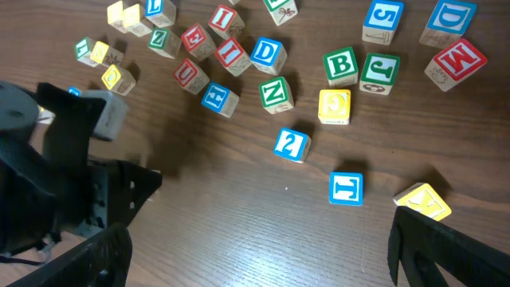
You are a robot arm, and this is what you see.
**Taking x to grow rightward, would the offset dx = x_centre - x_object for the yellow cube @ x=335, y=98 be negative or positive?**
Negative.

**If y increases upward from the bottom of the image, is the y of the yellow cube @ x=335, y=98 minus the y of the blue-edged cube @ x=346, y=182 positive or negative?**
Positive.

